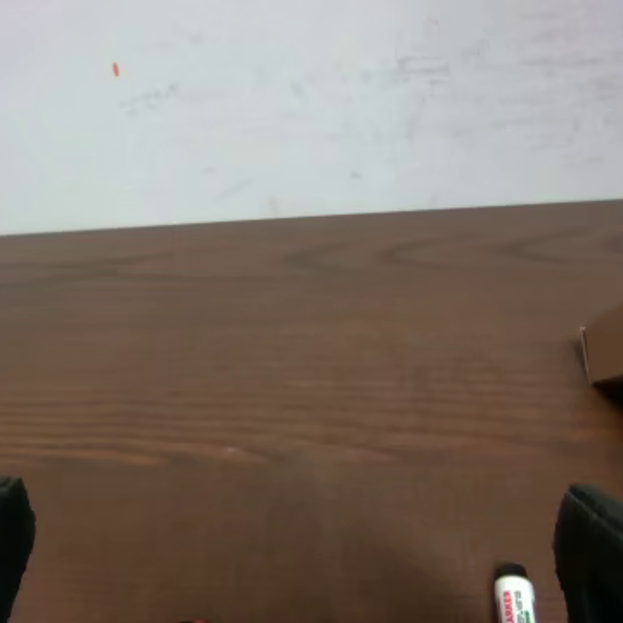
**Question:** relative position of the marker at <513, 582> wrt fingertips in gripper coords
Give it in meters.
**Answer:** Right by 0.097m, then down by 0.137m, then forward by 0.093m

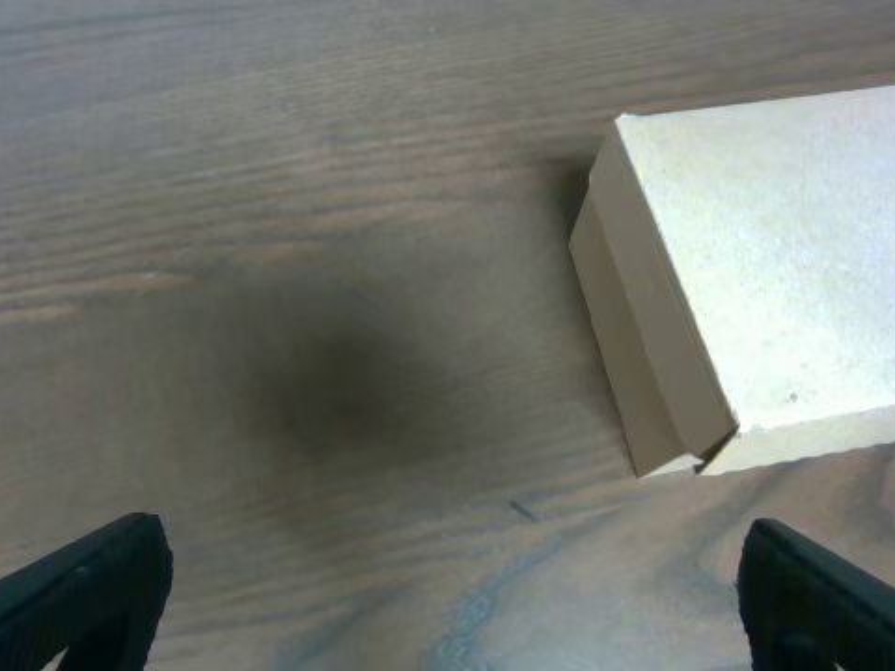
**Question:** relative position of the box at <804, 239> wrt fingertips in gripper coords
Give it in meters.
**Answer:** Right by 0.135m, then up by 0.006m, then forward by 0.149m

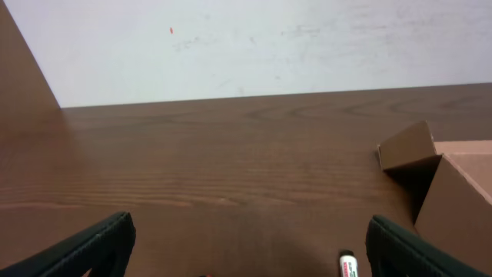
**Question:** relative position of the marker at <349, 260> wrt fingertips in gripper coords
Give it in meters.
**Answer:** Right by 0.097m, then down by 0.136m, then forward by 0.091m

